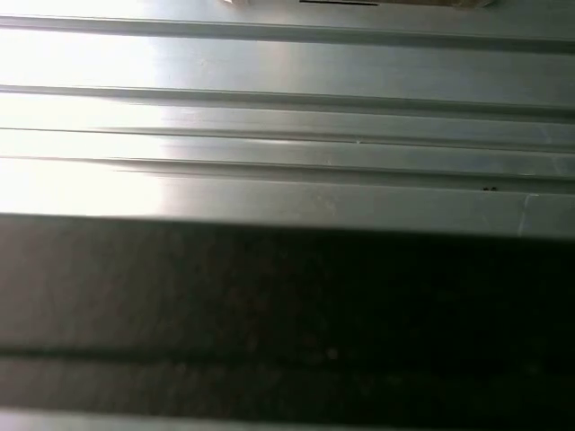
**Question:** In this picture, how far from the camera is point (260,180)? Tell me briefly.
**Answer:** 19.8 cm from the camera.

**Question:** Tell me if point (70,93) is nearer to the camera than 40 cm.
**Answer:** Yes

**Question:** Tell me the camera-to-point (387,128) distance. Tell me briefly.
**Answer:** Point (387,128) sits about 19.9 cm away.

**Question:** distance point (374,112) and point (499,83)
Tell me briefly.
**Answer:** They're about 7.3 cm apart.

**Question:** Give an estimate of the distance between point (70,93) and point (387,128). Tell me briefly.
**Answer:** It's about 18.0 cm.

